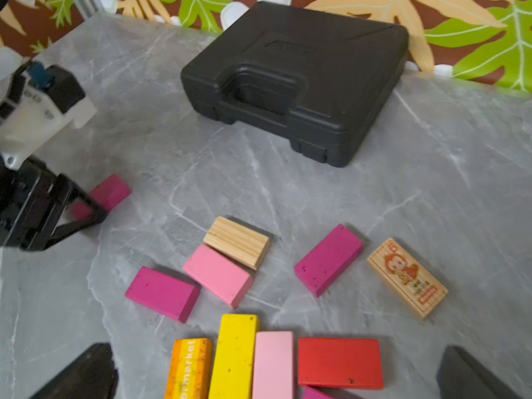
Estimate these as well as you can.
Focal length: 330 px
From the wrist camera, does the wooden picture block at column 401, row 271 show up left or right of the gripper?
right

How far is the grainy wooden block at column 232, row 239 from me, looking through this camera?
31.5 cm

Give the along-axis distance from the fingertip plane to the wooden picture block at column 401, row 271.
15.0 cm

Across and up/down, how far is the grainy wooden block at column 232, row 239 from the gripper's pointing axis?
4.5 cm to the left / 10.3 cm down

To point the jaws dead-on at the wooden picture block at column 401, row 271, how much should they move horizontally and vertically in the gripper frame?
10.2 cm to the right / 10.0 cm down

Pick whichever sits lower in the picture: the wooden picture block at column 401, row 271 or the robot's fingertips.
the robot's fingertips

